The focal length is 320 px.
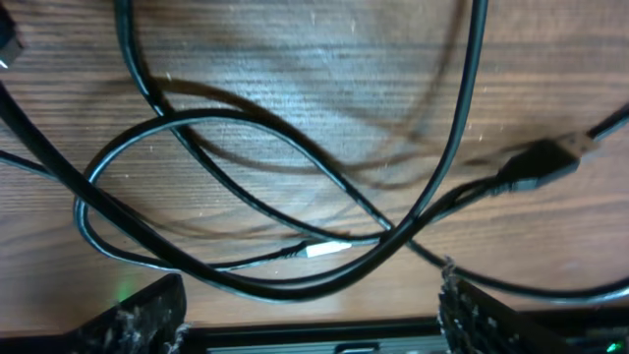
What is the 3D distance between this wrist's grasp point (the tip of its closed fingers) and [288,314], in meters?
0.236

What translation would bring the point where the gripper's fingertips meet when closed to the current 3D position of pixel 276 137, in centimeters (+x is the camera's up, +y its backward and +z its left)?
(5.0, -3.6, 1.5)

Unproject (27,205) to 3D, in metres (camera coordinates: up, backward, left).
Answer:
(-0.014, -0.162, 0.148)

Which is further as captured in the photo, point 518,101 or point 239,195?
point 239,195

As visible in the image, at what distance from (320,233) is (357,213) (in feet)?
0.084

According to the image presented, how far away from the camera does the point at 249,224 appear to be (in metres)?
0.185

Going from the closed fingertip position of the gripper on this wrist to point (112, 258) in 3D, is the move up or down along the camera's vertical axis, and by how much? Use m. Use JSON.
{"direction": "down", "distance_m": 0.019}

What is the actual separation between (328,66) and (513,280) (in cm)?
25.9

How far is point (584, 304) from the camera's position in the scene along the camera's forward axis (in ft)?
1.036

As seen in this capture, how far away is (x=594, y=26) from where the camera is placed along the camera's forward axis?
103 millimetres

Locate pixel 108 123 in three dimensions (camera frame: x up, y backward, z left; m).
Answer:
(0.021, -0.125, 0.081)

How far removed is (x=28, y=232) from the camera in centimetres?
18.1

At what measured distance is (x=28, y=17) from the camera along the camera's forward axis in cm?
9.4

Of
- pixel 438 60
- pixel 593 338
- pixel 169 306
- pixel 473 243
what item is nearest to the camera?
pixel 169 306

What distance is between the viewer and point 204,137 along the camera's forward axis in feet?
0.434

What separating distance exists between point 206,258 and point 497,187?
0.177m

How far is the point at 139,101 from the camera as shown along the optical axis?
0.386 ft

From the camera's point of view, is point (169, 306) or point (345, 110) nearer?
point (169, 306)

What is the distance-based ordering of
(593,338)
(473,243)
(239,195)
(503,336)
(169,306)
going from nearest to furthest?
(503,336), (169,306), (239,195), (473,243), (593,338)

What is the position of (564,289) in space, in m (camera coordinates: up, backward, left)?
(-0.102, -0.289, -0.228)

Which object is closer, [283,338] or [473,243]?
[473,243]

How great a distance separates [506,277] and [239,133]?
0.251 m

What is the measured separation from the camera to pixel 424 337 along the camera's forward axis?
32.3 cm

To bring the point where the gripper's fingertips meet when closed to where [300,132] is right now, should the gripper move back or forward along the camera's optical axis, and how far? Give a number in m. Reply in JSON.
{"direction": "forward", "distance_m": 0.037}

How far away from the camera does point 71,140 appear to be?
13.0 centimetres

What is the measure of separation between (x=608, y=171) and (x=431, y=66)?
12.4 cm

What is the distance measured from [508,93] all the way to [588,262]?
0.208 meters
